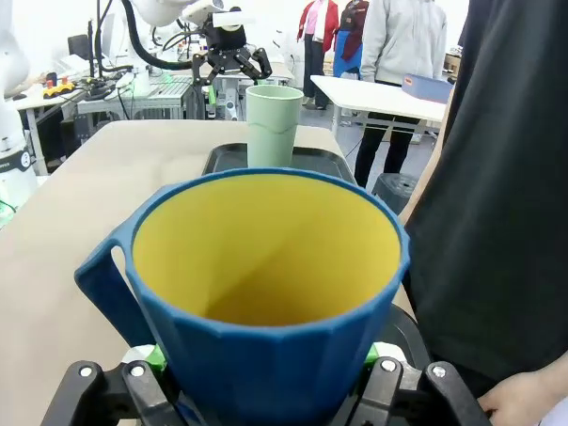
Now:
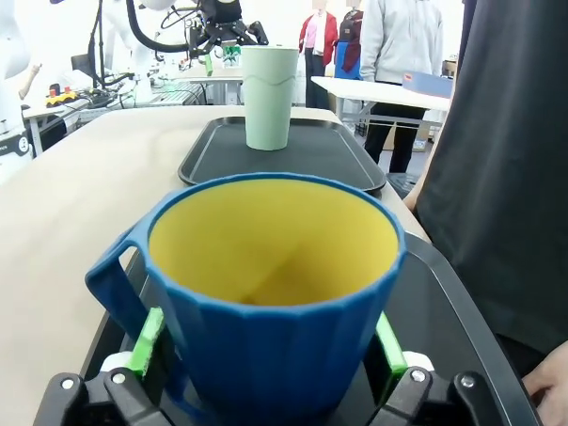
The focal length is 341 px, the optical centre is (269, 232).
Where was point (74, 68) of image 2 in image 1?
[71, 51]
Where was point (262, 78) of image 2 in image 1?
[267, 126]
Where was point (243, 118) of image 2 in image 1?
[244, 146]
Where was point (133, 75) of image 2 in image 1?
[131, 68]
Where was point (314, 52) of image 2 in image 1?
[314, 38]
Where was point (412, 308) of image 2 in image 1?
hidden
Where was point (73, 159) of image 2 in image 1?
[80, 192]
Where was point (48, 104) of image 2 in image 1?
[45, 95]
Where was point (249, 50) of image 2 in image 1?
[255, 98]
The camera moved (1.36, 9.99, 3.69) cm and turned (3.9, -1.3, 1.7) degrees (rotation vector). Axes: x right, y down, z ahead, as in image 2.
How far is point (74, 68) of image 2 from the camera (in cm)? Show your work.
In image 1: (71, 51)
Lens distortion: too large to triangulate
Depth by eye ≈ 345.3 cm
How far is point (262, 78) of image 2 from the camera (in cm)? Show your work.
In image 1: (267, 126)
Lens distortion: too large to triangulate
Depth by eye ≈ 45.8 cm
